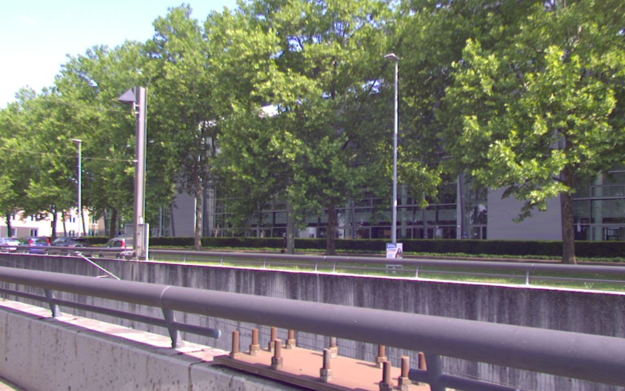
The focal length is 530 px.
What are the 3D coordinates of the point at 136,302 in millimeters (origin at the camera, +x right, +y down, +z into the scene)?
(-6094, 3625, 18793)

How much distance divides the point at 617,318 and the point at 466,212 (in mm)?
33911

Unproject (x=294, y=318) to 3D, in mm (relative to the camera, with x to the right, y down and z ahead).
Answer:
(-436, 3004, 13365)

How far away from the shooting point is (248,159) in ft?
96.4

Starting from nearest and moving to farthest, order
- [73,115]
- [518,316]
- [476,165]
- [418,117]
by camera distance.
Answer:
[518,316] < [476,165] < [418,117] < [73,115]

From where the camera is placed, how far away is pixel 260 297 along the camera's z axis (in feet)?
47.1

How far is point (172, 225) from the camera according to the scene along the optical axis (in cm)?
7923

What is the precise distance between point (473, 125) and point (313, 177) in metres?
8.93

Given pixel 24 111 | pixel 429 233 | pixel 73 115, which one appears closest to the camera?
pixel 429 233

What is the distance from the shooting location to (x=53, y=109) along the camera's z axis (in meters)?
50.4

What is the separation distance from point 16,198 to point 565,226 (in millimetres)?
54402

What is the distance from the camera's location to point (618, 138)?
16471mm

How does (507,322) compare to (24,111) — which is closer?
(507,322)

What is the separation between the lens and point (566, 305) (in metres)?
8.88

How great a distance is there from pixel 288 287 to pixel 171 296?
553cm

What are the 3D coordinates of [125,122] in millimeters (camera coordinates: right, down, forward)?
(-15299, -5801, 45001)

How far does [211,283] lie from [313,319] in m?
4.28

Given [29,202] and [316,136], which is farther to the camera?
[29,202]

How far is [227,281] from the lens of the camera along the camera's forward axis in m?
15.5

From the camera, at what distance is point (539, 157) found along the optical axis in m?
17.6

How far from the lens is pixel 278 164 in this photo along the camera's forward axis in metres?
28.5

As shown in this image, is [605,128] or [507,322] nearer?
[507,322]

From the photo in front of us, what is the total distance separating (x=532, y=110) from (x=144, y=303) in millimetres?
14642
